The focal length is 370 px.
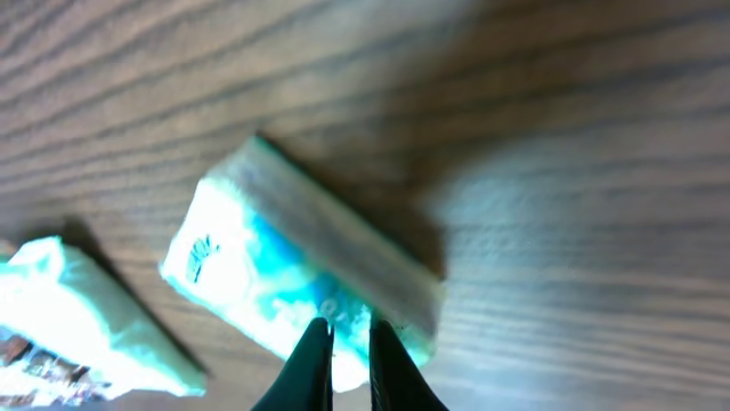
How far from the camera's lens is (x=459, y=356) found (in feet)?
0.459

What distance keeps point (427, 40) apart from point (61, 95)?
0.387ft

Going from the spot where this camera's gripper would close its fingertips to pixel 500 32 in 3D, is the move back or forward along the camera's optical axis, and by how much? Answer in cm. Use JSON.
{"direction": "back", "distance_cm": 2.3}

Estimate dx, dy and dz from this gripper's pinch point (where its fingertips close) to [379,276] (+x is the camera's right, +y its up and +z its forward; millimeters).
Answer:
(5, 16, 3)

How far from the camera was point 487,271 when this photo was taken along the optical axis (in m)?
0.110

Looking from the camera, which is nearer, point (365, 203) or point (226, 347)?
point (365, 203)

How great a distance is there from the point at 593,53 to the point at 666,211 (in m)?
0.042

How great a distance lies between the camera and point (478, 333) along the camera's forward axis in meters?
0.129

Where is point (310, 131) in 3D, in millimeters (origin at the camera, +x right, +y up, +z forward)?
(-14, 19, 99)

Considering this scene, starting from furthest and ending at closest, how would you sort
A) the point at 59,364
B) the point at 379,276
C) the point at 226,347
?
1. the point at 59,364
2. the point at 226,347
3. the point at 379,276

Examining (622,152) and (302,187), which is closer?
(622,152)

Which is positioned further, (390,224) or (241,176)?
(390,224)

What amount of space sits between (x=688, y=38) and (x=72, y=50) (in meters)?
0.147

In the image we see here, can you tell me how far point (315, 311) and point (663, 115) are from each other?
8.7cm

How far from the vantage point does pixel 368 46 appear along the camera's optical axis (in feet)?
0.266

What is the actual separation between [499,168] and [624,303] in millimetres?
56

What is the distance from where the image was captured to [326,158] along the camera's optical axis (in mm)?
102

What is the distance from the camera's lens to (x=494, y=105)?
81mm

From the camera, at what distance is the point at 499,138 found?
0.085m

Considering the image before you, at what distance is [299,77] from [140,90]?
0.172ft

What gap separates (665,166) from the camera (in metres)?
0.078

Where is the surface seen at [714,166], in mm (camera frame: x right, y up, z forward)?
(72, 8, 75)

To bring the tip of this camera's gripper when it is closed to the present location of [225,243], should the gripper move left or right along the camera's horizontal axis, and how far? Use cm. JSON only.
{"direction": "left", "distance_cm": 3.4}

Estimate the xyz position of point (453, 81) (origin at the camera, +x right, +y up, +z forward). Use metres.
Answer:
(0.020, 0.027, 0.080)

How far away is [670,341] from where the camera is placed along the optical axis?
0.348ft

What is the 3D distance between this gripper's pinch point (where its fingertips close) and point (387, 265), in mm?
21

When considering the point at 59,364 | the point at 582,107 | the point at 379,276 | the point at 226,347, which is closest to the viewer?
the point at 582,107
